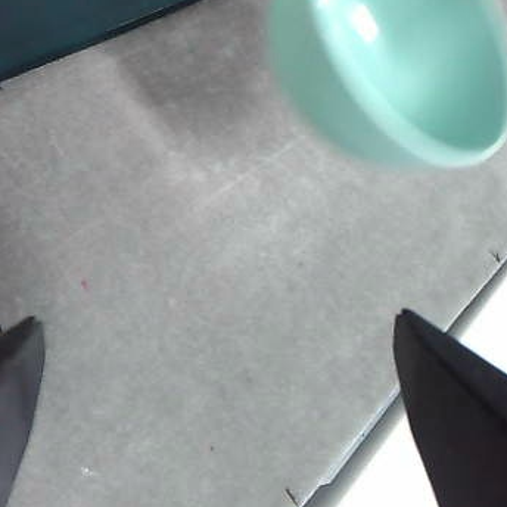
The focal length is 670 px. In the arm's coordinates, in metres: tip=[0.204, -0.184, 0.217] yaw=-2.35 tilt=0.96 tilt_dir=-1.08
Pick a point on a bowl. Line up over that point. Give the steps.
Bowl: pixel (389, 42)
Where the gripper would land: (45, 471)
Gap right in the picture ≈ 0.127 m
Gap up in the picture ≈ 0.189 m
Picture right, in the arm's axes = (cos(yaw), sin(yaw)) = (cos(-2.35), sin(-2.35)) = (-0.703, -0.711)
Picture up, in the arm's axes = (-sin(yaw), cos(yaw)) = (0.711, -0.703)
Move = gap right × picture right + gap up × picture up = 0.127 × (-0.703, -0.711) + 0.189 × (0.711, -0.703) = (0.045, -0.223) m
New position = tip + move = (0.204, -0.184) + (0.045, -0.223) = (0.249, -0.407) m
Length of the move = √(0.045² + (-0.223)²) = 0.227 m
Lined up before moving (within 0.02 m)? 0.227 ≥ 0.02, so no
